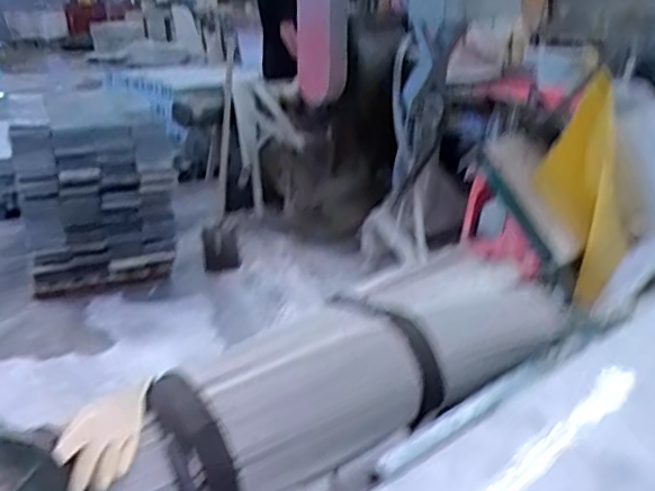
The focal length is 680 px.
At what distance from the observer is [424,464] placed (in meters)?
0.77

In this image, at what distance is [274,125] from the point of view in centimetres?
267.7

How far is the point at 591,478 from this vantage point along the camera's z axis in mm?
709

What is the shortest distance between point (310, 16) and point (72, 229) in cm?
121.3

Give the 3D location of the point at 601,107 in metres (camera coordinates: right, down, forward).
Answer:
(0.530, -0.267, 1.310)

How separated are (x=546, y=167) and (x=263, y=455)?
0.81 metres

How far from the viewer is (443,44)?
2401mm

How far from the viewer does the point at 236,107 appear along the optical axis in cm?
269.9

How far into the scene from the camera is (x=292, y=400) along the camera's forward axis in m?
0.96

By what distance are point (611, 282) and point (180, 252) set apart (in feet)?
4.79

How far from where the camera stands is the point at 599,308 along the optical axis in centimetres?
130.3

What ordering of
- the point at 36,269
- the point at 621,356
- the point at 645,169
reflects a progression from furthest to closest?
the point at 36,269, the point at 645,169, the point at 621,356

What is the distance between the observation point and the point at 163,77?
7.378 feet

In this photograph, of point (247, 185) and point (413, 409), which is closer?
point (413, 409)

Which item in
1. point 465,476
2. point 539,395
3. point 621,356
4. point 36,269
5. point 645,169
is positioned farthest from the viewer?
point 36,269

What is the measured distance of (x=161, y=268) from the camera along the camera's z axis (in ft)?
7.50

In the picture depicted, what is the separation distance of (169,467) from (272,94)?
2.21 metres

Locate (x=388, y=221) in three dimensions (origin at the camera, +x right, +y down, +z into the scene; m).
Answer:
(0.226, -0.089, 2.499)

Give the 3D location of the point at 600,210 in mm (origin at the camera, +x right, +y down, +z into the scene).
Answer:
(534, -69, 1326)

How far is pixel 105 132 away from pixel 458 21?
1.31 meters

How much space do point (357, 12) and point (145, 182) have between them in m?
1.08

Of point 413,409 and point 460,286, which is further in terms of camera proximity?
point 460,286

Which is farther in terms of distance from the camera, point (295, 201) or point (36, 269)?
point (295, 201)
